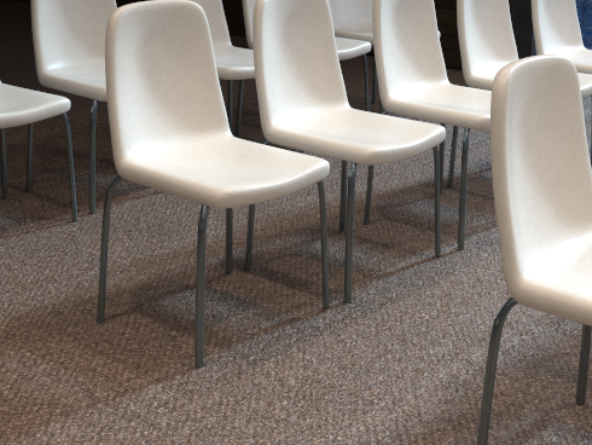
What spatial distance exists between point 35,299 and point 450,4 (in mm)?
4366

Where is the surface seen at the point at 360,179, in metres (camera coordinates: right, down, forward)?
(0.28, -0.18, 4.53)

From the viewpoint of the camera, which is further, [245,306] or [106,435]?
[245,306]

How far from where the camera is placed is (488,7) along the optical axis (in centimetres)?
448

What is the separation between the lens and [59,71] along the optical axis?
4236 mm

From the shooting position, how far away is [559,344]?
3016 millimetres

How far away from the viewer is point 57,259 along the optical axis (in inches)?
143

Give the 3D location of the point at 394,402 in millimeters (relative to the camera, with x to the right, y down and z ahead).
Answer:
(247, 438, 2708)

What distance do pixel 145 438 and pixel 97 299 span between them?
838 millimetres

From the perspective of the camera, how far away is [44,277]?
347 cm

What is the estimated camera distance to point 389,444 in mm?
2522

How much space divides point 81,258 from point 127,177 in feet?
2.40

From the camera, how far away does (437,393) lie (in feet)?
9.02

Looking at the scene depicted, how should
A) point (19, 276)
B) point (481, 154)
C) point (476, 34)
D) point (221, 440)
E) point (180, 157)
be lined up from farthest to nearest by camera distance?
point (481, 154) > point (476, 34) > point (19, 276) > point (180, 157) > point (221, 440)

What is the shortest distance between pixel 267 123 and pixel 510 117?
52.1 inches

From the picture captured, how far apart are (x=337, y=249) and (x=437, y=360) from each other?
88 centimetres

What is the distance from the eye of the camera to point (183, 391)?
109 inches

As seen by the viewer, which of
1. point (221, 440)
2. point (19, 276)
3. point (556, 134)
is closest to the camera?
point (556, 134)

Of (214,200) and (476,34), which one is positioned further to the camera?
(476,34)

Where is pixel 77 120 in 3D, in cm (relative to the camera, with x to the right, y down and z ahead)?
(-111, -53, 548)

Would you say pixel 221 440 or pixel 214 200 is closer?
pixel 221 440

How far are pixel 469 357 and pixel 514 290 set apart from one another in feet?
2.59

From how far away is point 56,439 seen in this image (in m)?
2.55
